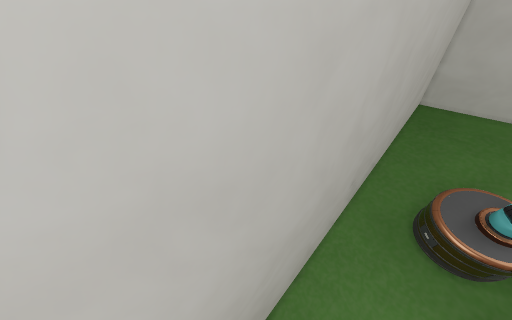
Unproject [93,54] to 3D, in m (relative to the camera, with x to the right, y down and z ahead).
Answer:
(-0.164, -0.106, 0.185)

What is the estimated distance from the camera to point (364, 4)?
49.7cm

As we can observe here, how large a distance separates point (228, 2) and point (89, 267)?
0.438 m

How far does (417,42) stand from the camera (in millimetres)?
1078

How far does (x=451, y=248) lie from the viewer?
1.291 meters

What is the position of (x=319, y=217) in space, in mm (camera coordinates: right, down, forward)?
(445, 403, 1285)

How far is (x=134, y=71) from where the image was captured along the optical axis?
214mm

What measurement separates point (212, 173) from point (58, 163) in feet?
0.708

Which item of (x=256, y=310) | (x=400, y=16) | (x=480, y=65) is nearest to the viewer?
(x=400, y=16)

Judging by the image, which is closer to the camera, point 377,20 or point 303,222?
point 377,20

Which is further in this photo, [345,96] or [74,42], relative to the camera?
[345,96]

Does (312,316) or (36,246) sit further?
(312,316)

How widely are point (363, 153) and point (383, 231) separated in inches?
36.54

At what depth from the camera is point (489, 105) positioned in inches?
87.91

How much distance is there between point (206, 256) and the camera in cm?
49.1

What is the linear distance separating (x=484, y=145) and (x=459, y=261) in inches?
66.15

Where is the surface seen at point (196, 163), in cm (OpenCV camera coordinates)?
(-10.9, 0.6, 33.4)

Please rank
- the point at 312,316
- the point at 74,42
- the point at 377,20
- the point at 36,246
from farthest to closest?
the point at 312,316
the point at 377,20
the point at 36,246
the point at 74,42

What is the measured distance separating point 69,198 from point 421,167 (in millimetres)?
2833

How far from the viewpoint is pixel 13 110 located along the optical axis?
0.165m

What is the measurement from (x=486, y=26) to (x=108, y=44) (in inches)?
129.39

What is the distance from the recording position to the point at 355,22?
0.505m

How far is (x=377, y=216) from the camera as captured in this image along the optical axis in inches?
73.54
